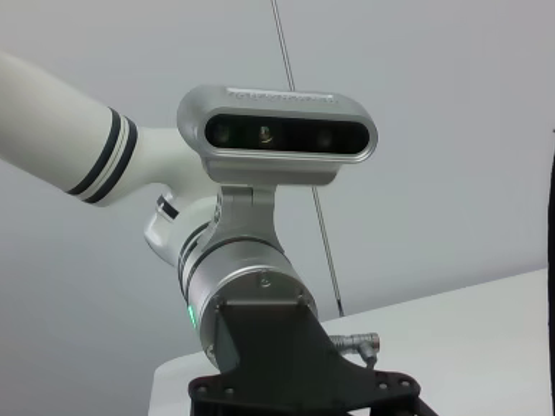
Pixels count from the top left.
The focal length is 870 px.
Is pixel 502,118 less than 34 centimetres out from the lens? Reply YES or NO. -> NO
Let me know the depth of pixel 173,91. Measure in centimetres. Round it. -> 82
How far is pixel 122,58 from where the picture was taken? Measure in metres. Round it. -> 0.81
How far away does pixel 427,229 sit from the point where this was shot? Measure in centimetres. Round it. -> 86
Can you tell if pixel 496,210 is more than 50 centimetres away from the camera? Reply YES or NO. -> YES
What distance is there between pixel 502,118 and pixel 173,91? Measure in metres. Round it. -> 0.32
